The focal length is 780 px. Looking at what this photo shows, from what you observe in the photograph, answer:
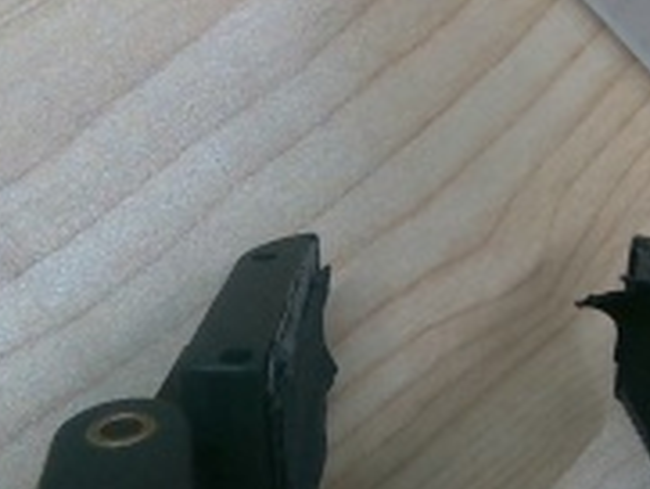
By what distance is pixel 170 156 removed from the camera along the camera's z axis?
0.119 meters

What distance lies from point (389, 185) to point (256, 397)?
2.13 inches

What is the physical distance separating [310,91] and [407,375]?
46 mm

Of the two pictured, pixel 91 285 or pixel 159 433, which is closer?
pixel 159 433

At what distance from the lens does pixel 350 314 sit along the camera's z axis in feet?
0.367

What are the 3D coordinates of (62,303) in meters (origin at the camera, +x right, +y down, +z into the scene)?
(-0.035, 0.008, 0.111)

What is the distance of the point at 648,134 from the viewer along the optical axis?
123mm

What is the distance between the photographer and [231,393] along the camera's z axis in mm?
73

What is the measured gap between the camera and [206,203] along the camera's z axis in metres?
0.116

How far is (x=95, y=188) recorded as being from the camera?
0.383 ft

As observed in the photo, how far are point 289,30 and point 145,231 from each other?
0.128 feet

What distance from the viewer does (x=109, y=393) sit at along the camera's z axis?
107mm

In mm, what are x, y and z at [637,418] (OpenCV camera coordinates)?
(42, 23, 98)

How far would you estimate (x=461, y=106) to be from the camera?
0.404ft

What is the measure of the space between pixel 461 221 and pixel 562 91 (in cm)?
2.9

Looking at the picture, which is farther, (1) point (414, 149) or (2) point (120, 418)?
(1) point (414, 149)

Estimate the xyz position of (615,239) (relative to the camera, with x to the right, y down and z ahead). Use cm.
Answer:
(4.5, -0.1, 11.7)

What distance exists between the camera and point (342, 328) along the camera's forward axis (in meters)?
0.111

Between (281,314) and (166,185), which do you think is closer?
(281,314)
